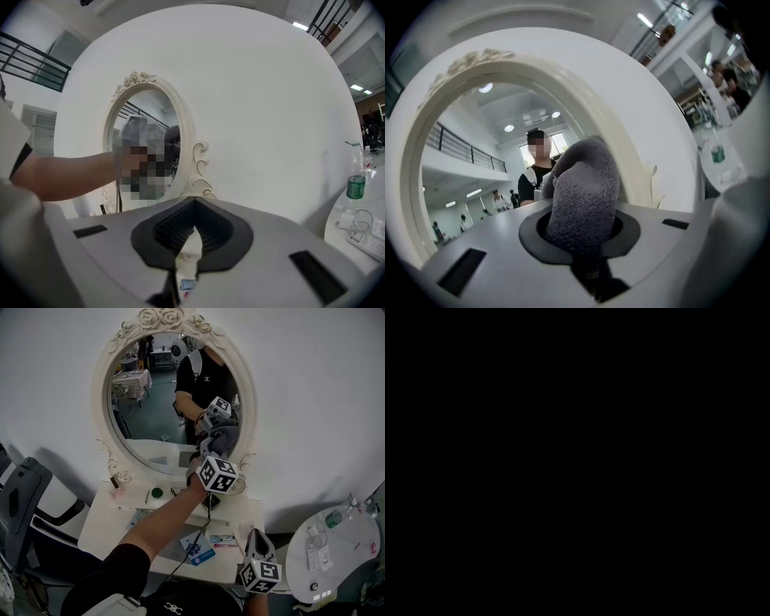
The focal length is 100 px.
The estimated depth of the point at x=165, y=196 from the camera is 367 mm.
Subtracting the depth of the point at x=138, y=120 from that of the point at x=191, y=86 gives 139 mm.
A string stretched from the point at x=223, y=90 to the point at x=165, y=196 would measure 456 mm.
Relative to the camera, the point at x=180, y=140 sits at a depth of 349 mm.
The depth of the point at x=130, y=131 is 193 mm.
